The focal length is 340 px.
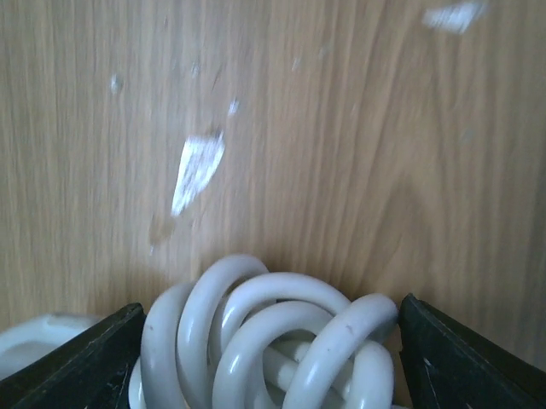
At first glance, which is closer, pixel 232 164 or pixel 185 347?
pixel 185 347

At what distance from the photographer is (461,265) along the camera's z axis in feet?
0.32

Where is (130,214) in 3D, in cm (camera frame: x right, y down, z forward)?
(-5.0, 0.3, 11.5)

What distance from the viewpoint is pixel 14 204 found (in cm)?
12.4

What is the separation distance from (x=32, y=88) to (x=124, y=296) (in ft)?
0.27

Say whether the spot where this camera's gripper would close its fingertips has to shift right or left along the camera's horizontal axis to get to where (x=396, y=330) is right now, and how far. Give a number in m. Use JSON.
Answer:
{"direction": "right", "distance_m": 0.037}

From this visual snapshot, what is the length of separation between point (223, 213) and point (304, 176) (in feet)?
0.10

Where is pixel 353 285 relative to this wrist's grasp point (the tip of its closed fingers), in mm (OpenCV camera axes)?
(24, -8, 9)

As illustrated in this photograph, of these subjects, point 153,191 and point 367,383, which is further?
point 153,191

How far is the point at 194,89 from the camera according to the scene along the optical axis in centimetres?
10.6

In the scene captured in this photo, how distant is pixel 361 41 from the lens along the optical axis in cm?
9.5

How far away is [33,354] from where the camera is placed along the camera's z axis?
0.10 meters

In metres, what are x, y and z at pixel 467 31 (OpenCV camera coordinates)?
(0.053, -0.047, 0.090)

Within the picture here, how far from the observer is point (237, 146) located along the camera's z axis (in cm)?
10.6

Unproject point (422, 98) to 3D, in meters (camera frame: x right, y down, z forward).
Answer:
(0.042, -0.031, 0.094)

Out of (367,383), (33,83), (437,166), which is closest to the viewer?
(367,383)

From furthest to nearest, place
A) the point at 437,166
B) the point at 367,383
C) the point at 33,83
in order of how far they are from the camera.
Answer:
the point at 33,83 → the point at 437,166 → the point at 367,383

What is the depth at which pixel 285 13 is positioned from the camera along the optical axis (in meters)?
0.10

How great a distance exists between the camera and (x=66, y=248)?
122 mm

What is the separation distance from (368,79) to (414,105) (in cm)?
1.5

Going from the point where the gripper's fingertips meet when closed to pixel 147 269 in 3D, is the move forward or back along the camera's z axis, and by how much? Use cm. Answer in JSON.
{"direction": "forward", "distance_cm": 2.1}

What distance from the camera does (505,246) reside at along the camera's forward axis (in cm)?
9.5

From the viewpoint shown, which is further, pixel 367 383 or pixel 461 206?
pixel 461 206

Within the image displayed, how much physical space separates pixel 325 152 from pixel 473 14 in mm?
54

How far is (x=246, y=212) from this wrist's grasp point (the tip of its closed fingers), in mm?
34

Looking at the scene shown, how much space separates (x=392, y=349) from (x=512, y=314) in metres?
0.04
